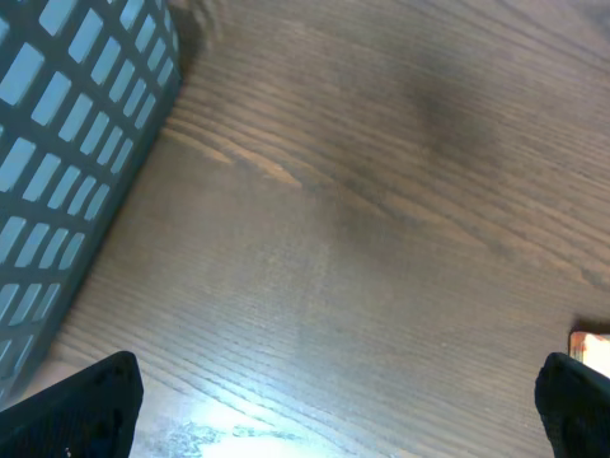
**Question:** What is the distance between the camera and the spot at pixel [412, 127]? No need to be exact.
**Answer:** 14 in

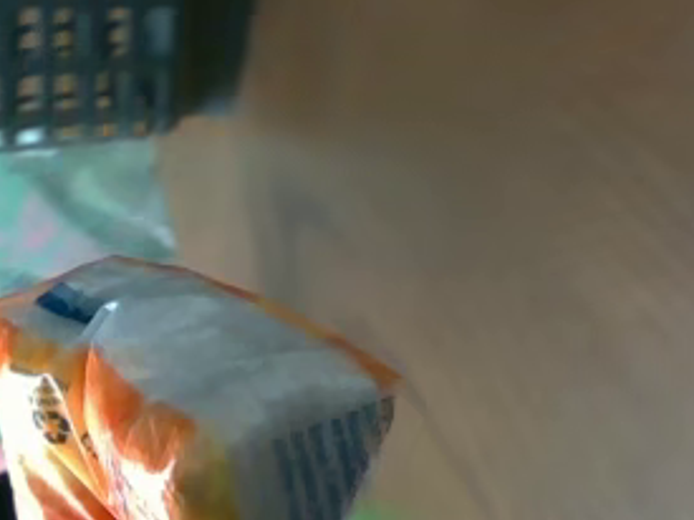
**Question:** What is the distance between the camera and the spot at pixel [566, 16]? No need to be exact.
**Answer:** 8 in

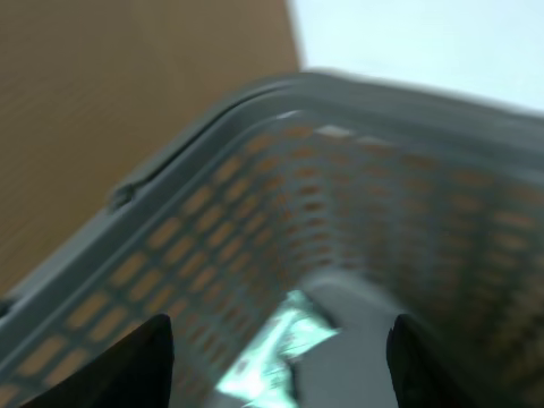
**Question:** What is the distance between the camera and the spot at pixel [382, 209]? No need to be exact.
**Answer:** 12 in

